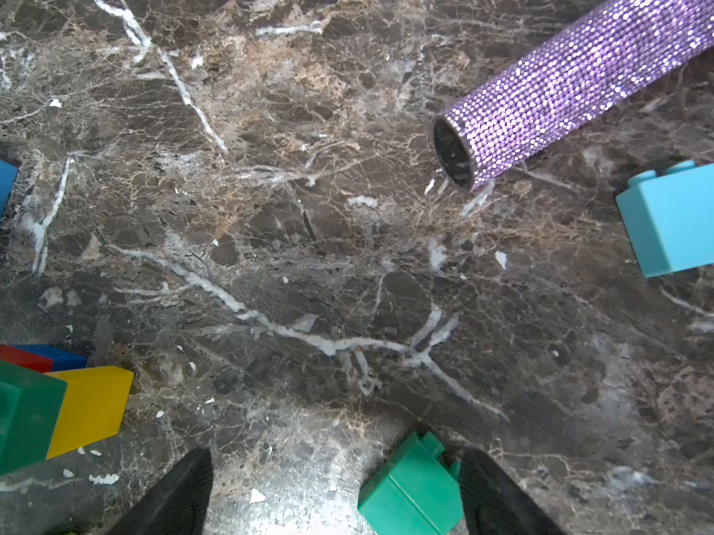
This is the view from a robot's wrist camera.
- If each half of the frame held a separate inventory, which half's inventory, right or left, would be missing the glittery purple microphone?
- Left
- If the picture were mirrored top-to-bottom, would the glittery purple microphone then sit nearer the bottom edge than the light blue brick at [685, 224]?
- Yes
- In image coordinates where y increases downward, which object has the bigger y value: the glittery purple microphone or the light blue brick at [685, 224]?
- The light blue brick
